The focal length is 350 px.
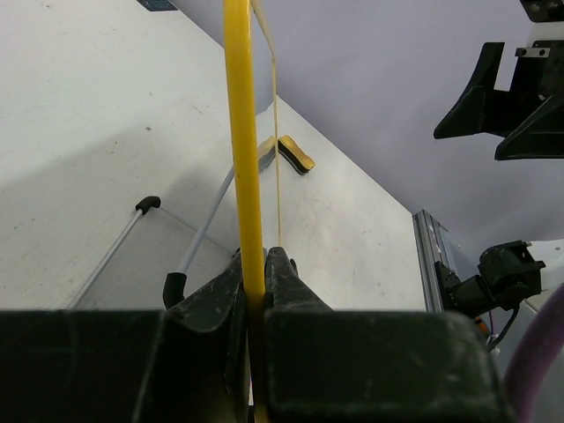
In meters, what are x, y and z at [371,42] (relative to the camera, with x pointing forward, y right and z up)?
(0.693, 0.194, 0.347)

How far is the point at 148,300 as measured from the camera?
10.68 inches

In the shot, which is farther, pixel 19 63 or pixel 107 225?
pixel 19 63

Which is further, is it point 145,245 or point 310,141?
point 310,141

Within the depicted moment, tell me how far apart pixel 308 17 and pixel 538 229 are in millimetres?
719

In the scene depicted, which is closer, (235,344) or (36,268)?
(235,344)

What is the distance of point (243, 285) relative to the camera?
0.096 meters

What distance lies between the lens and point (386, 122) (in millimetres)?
764

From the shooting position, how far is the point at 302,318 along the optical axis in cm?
3.4

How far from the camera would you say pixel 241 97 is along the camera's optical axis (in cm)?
8.0

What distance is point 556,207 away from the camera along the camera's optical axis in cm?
77.6

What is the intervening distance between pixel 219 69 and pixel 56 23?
0.897 ft

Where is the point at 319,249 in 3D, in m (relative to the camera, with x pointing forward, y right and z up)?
(0.469, 0.060, -0.047)

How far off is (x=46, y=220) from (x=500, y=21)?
77.8 cm

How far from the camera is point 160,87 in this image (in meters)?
0.470

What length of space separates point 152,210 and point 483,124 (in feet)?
1.274

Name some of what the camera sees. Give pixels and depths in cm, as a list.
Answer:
- small yellow eraser block [297, 156]: 56.7 cm

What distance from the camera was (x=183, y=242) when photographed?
0.330 m
